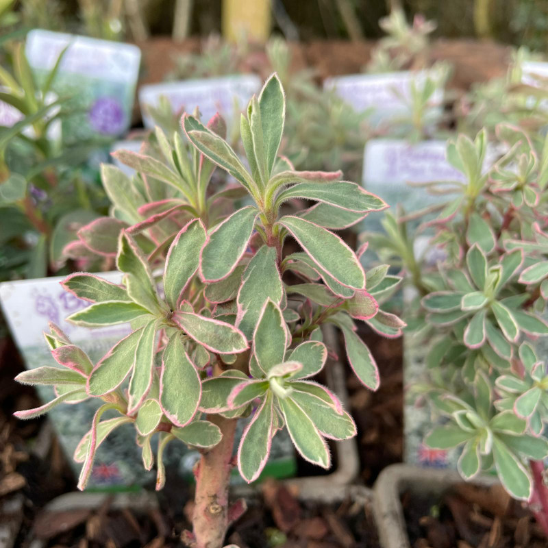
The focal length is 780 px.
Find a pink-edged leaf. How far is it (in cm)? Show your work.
Location: (142, 368)
Endpoints: (132, 414), (153, 320)
Span in pixels = √((153 - 132)² + (414 - 320)²) = 96 px
True span ≈ 2.9 cm
Depth = focal length · true span / span in pixels = 780 · 2.9 / 96 = 23.6 cm
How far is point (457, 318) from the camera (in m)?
0.304
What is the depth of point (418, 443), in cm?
35.2
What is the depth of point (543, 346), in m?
0.327
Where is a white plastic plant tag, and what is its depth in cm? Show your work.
Location: (201, 96)
Endpoints: (139, 101), (259, 89)
Span in pixels = √((259 - 139)² + (101 - 89)²) = 121 px
True span ≈ 7.3 cm
Depth = focal length · true span / span in pixels = 780 · 7.3 / 121 = 47.1 cm
